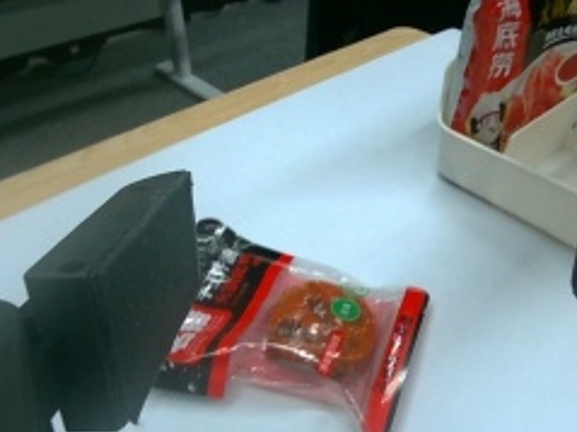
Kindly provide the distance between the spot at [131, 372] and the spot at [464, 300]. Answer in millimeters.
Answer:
~278 millimeters.
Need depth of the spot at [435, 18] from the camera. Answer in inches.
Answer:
~55.0 inches.
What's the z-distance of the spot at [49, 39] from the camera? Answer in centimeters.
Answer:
~168.8 centimeters.
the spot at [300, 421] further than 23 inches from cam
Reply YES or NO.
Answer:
NO.
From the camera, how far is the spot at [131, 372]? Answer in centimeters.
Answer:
~7.5 centimeters.
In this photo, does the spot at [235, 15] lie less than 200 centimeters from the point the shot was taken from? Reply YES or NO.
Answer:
NO.
